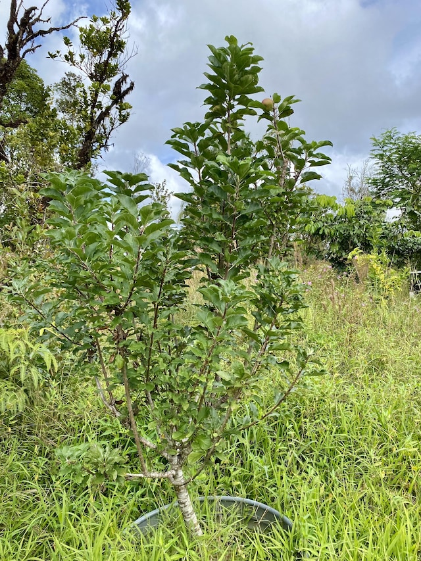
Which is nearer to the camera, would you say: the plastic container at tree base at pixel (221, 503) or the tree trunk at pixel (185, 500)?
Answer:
The tree trunk.
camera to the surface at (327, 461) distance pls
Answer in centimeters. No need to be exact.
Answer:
238cm.
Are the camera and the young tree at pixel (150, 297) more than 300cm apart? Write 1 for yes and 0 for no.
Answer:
0
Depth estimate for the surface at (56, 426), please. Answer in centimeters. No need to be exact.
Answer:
256cm.
